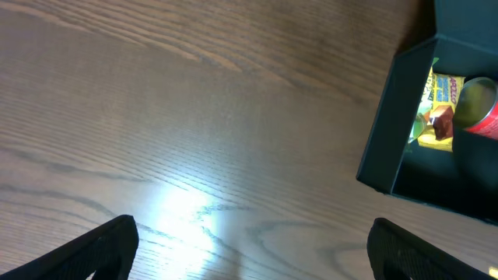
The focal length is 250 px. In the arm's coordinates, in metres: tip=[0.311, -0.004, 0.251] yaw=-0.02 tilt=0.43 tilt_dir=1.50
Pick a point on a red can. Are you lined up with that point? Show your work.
Red can: at (476, 112)
Spot straight below the gripper: (245, 158)
Error right in the image ≈ 0.281 m
Error up in the image ≈ 0.066 m
Image right, in the arm's axes = (cos(yaw), sin(yaw)) = (cos(-0.02), sin(-0.02)) = (1.000, -0.020)
Image up, in the arm's axes = (-sin(yaw), cos(yaw)) = (0.020, 1.000)
Move = error right × image right + error up × image up = 0.281 × (1.000, -0.020) + 0.066 × (0.020, 1.000) = (0.282, 0.060) m
Goal = tip + move = (0.311, -0.004) + (0.282, 0.060) = (0.593, 0.056) m
Length of the move = √(0.282² + 0.060²) = 0.288 m
Lined up (within 0.02 m)? 0.288 ≥ 0.02, so no
